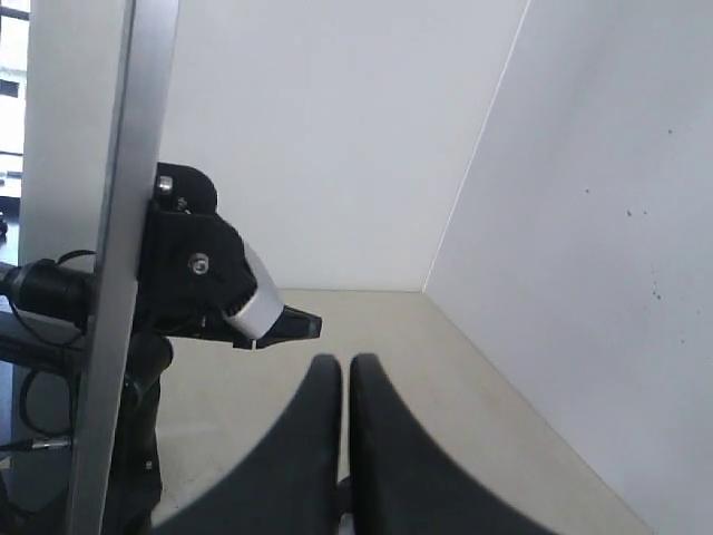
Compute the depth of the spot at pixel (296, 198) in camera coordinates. Roughly 1139 millimeters.
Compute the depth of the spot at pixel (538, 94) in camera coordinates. Roughly 1093 millimeters.
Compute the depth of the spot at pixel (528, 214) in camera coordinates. Roughly 1100 millimeters.
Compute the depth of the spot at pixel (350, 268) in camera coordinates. Roughly 1282 millimeters.
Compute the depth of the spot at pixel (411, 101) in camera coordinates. Roughly 1137 millimeters.
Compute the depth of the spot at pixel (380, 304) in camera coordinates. Roughly 1304 millimeters.
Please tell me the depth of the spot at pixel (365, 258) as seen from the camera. Roughly 1285 millimeters.
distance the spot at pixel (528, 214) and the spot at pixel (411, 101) Roughly 331 millimeters.
